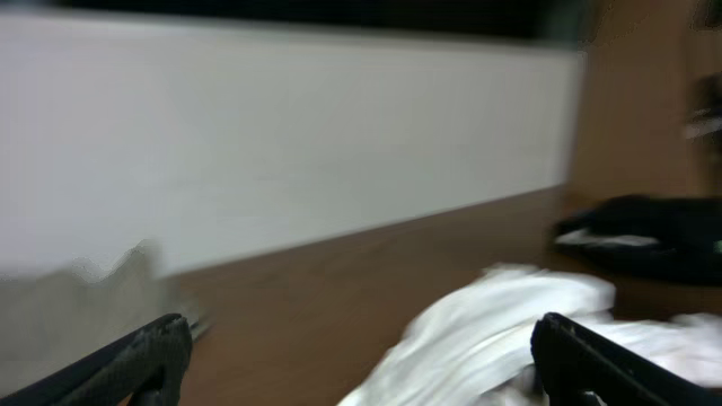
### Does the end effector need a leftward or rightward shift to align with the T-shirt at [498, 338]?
Right.

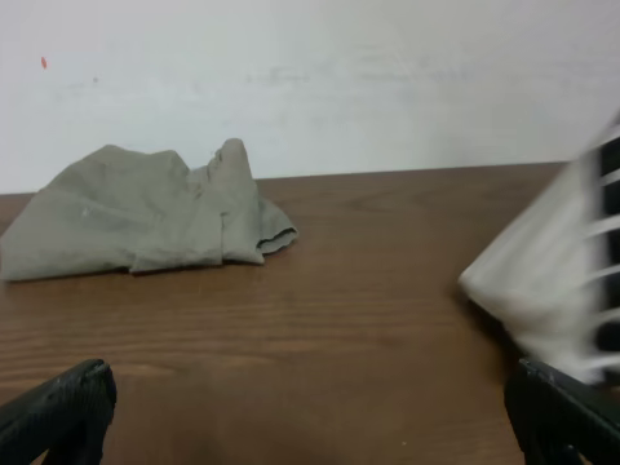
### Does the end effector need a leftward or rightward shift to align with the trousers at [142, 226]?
Left.

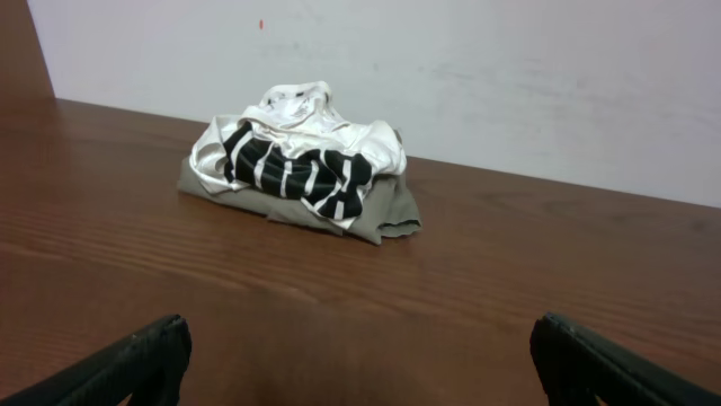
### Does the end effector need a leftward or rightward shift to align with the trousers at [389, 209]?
Right.

